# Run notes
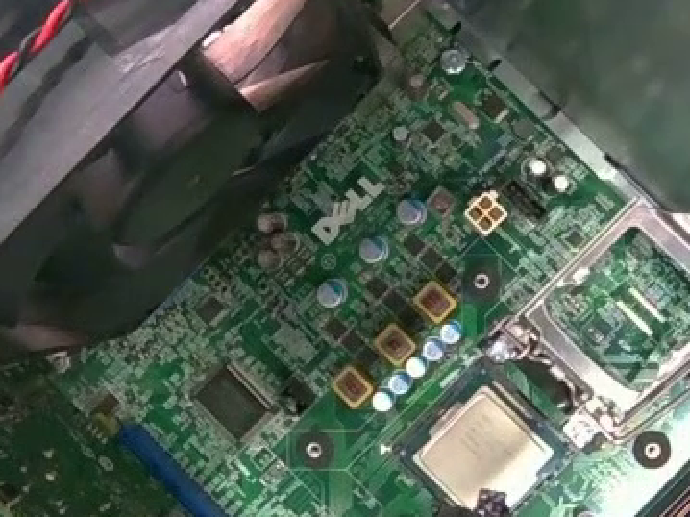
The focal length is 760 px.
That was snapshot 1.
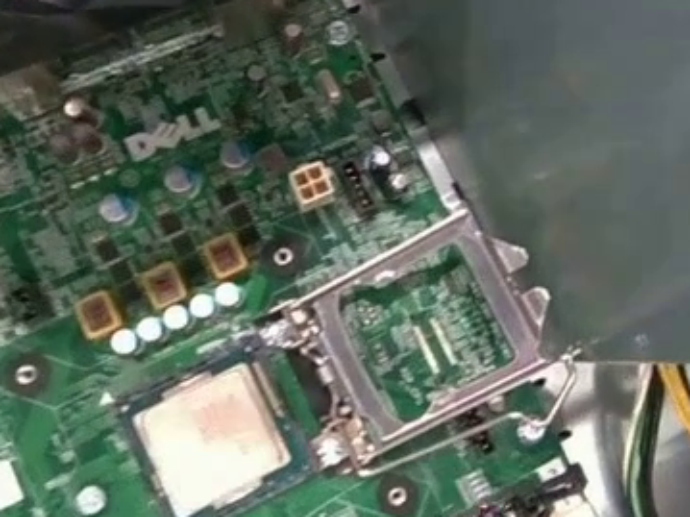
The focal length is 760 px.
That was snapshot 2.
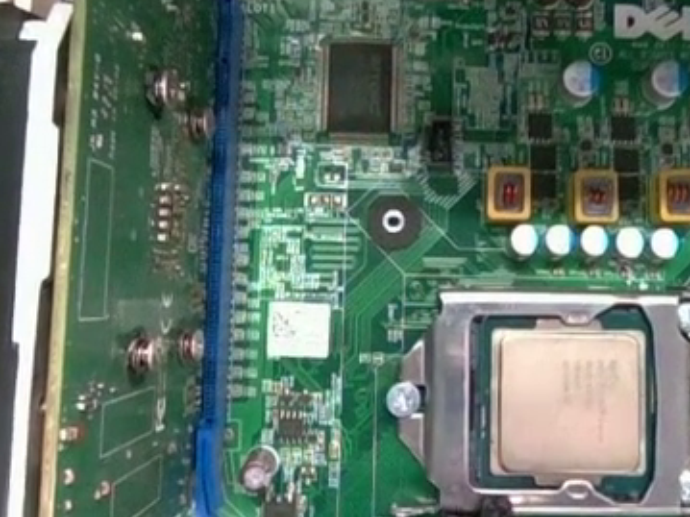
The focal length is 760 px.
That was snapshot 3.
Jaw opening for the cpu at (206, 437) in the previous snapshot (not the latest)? Around 3.3 centimeters.
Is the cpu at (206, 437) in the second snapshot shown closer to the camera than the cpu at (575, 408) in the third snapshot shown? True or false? False.
